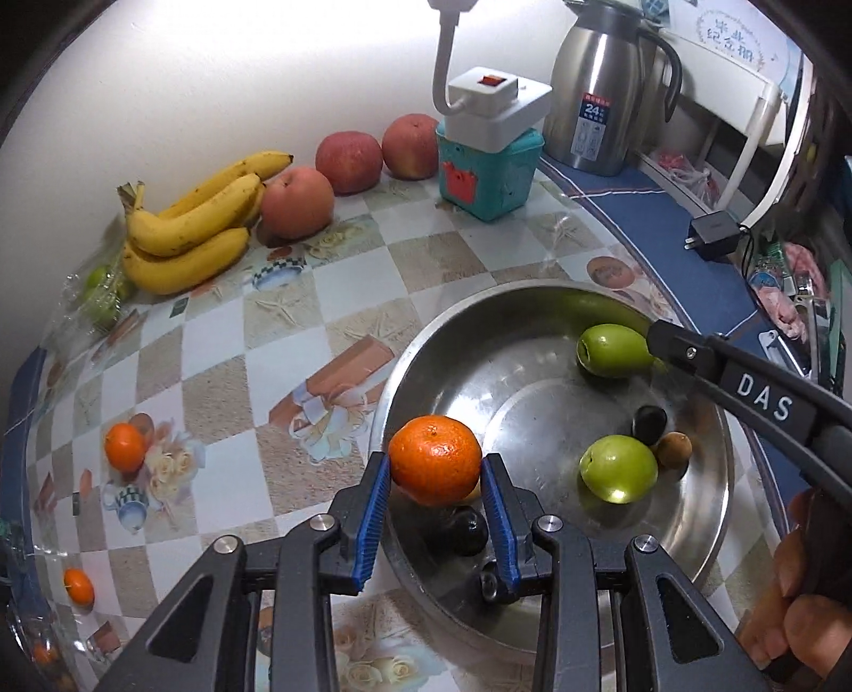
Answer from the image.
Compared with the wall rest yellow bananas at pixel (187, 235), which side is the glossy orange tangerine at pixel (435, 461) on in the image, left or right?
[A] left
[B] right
B
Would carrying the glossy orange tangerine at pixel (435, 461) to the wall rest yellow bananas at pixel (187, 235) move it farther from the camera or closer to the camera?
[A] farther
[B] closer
A
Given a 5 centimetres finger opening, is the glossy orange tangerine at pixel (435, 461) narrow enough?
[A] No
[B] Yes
B
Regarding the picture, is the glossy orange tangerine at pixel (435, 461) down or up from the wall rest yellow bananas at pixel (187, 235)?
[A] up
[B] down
B
